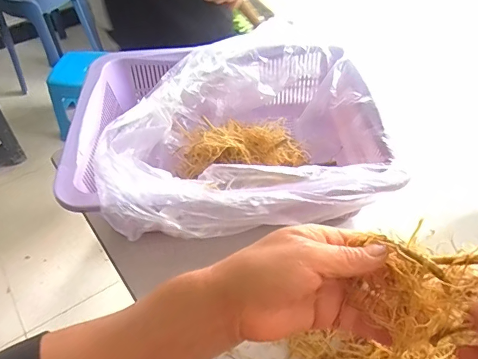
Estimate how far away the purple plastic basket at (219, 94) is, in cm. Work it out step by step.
Endpoints: (93, 174), (409, 177)
Actual span ≈ 36.4 cm
Span in pixels = √((409 − 93)² + (177 − 174)²) = 316 px
Focal length ≈ 420 px
Depth = focal length × actual span ÷ span in pixels = 420 × 36.4 ÷ 316 = 48.4 cm
